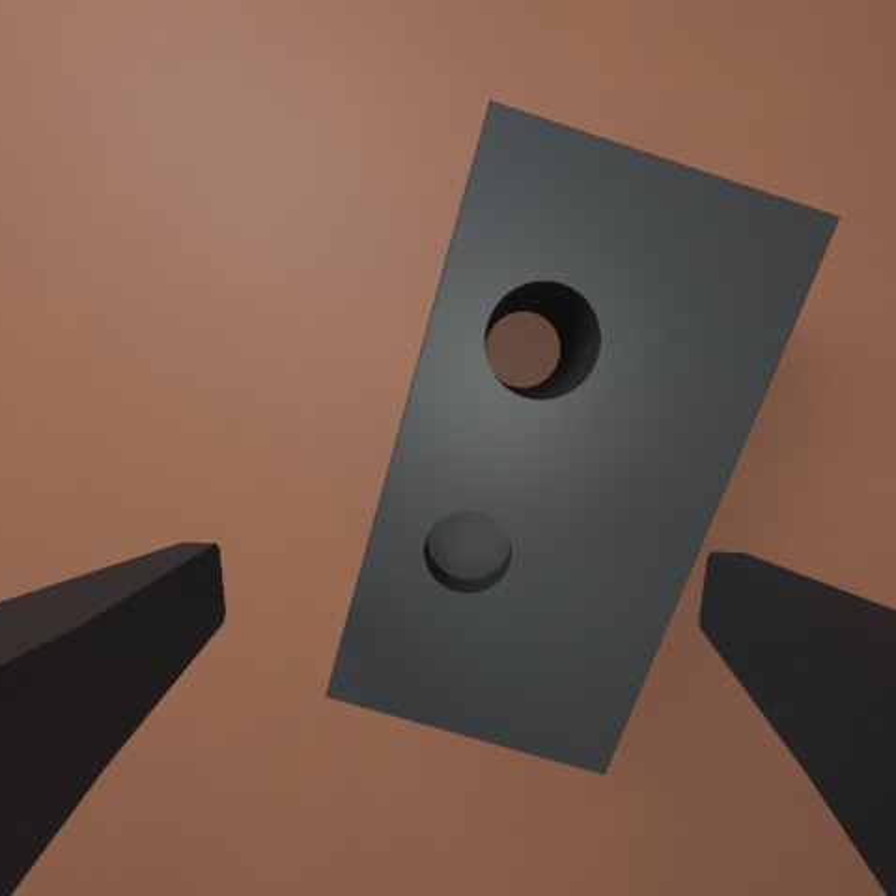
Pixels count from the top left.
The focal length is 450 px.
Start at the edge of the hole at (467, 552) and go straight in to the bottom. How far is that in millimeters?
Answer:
8
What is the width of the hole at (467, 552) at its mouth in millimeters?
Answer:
22
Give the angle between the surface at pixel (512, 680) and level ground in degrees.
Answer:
0
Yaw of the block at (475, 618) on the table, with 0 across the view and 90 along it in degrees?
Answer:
74
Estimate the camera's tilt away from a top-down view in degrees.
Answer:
12
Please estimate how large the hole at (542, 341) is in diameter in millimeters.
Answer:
27
